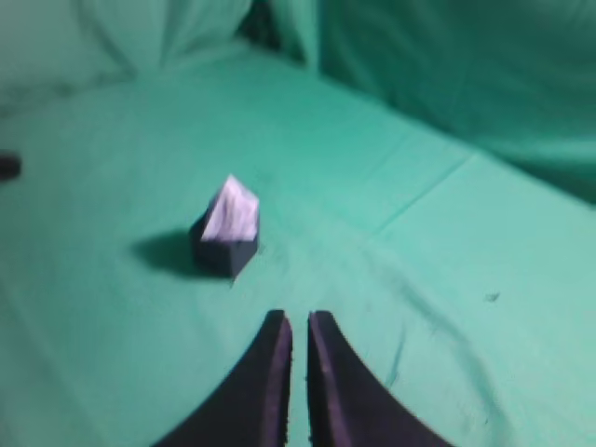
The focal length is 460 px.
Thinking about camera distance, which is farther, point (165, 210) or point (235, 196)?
point (165, 210)

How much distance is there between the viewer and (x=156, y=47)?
3.189 feet

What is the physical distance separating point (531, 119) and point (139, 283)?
632 mm

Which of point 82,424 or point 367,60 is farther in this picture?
point 367,60

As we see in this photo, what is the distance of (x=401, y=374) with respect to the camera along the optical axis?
0.471m

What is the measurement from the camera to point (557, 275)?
58.7cm

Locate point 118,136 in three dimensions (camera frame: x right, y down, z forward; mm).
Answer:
(-313, -121, 792)

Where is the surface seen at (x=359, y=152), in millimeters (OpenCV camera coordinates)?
(103, -94, 788)

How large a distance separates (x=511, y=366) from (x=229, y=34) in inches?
36.51

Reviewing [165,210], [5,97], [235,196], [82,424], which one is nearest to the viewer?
[82,424]

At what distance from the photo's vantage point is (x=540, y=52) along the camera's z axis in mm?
685

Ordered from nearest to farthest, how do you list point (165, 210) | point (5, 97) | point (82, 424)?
point (82, 424), point (165, 210), point (5, 97)

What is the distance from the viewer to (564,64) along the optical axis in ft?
2.179

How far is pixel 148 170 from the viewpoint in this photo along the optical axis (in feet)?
2.355

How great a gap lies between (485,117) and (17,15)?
81.3 cm

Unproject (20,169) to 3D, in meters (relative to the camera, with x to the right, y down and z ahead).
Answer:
(-0.429, -0.058, 0.705)

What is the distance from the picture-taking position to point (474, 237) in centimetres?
63.5

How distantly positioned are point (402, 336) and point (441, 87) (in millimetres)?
512

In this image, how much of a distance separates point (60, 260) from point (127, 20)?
546 mm

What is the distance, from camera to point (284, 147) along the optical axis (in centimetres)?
78.8

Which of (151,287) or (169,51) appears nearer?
(151,287)

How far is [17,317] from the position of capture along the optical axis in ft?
1.640

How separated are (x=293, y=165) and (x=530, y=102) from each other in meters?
0.385
